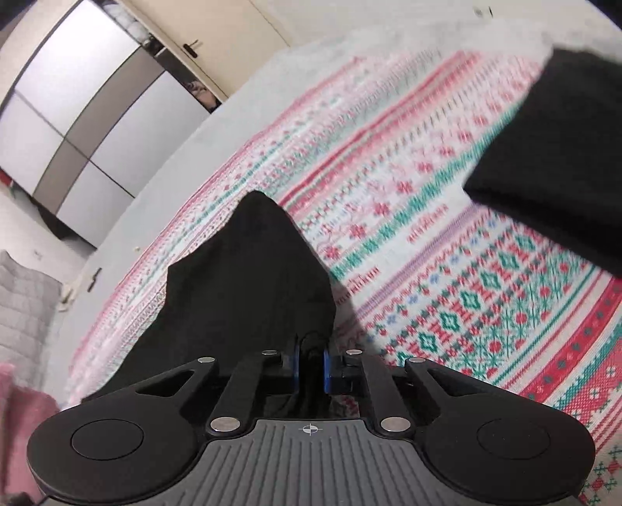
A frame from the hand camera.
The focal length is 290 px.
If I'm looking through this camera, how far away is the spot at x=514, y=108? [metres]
approximately 0.193 metres
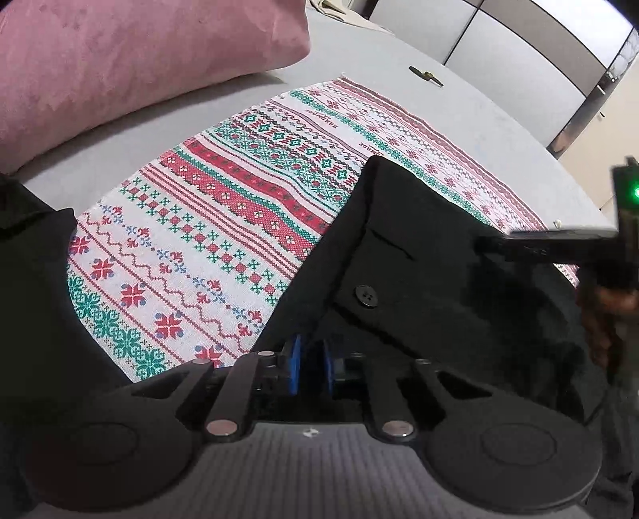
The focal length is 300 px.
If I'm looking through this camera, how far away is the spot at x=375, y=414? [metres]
approximately 0.064 metres
